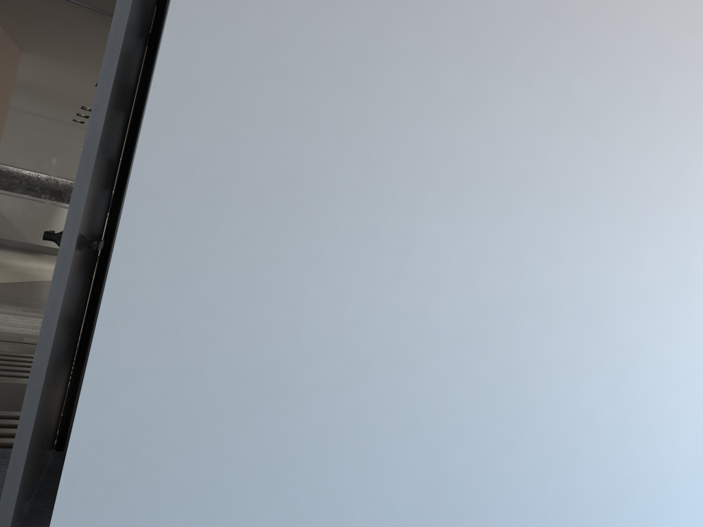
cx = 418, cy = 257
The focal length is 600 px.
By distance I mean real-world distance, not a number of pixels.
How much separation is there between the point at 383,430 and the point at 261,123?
2.79 ft

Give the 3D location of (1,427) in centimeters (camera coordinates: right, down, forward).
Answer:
(-191, 78, 277)

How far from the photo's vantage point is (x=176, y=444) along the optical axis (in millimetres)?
1400

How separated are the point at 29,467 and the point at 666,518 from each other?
6.90 feet

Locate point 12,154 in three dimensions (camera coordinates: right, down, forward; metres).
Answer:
(-7.52, -1.91, 11.19)

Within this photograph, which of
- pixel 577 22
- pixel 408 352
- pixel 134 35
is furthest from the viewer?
pixel 134 35

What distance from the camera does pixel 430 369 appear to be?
5.44 ft

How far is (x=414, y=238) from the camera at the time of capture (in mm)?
1615

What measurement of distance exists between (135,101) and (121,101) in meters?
0.56

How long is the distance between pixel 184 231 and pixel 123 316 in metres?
0.23

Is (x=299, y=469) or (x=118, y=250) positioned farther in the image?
(x=299, y=469)

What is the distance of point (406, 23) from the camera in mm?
1569

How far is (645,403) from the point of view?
199cm

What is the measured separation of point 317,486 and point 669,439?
1.22m

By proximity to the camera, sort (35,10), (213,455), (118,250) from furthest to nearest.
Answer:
(35,10)
(213,455)
(118,250)

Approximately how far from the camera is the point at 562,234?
1.81m

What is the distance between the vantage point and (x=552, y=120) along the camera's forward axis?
177cm

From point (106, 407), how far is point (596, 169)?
147cm

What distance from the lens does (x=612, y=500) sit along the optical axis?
1.96 m

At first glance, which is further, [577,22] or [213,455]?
[577,22]

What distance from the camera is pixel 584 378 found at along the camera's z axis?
1.88 metres

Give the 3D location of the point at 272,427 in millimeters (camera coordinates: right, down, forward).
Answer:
(-358, 419, 1490)

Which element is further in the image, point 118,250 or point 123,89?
point 123,89
